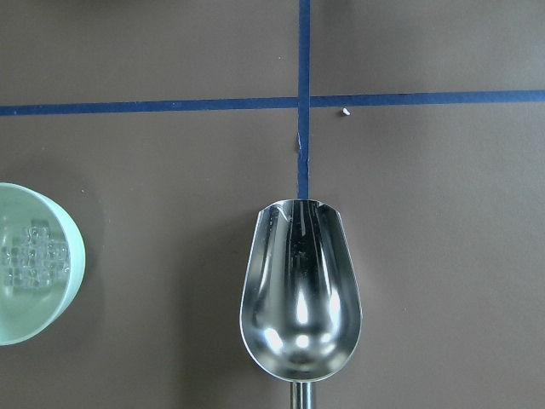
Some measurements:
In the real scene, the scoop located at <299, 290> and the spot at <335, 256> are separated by 4.1 centimetres, point to point.
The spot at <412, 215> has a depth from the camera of 34.7 centimetres.
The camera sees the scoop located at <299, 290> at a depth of 33.2 centimetres.
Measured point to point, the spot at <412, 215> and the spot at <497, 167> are 8.3 centimetres apart.
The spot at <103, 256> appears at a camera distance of 37.8 centimetres.
